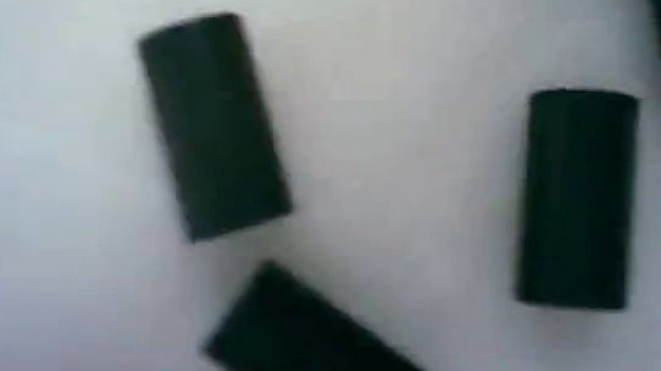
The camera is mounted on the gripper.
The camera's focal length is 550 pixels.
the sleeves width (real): 0.04 m
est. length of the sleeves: 0.08 m
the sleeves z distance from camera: 0.20 m
